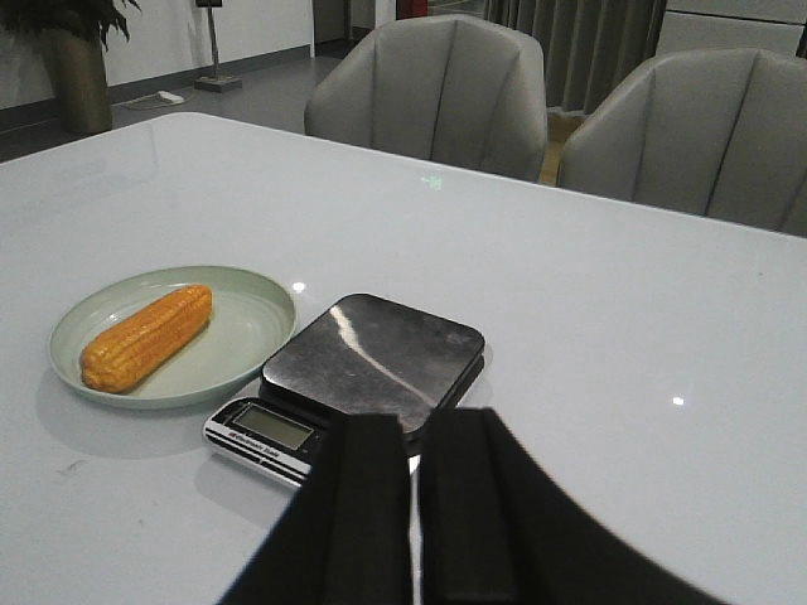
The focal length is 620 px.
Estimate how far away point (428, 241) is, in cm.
73.6
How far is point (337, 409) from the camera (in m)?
0.43
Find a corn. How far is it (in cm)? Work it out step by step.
Position in the image: (127, 352)
Edges: (84, 379), (211, 303)
Size in pixels = √((211 − 84)² + (379 − 303)²) = 148 px
Real size ≈ 12.0 cm
Distance = focal length × real size / size in pixels = 620 × 12.0 / 148 = 50.3 cm
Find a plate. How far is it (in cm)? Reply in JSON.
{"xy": [254, 318], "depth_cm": 56.9}
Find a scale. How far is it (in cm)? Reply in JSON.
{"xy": [373, 356], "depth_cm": 47.6}
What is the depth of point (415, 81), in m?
1.24
